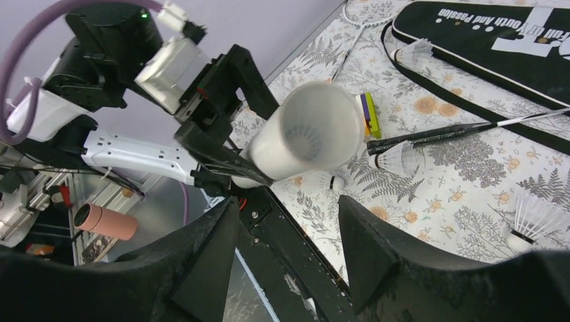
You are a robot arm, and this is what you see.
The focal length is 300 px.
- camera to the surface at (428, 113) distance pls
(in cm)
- 55 cm
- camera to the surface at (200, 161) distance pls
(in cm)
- 32 cm
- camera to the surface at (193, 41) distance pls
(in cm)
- 24 cm
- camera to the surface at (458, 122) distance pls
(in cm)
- 51 cm
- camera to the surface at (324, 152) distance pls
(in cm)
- 24 cm
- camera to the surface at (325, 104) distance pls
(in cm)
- 23 cm
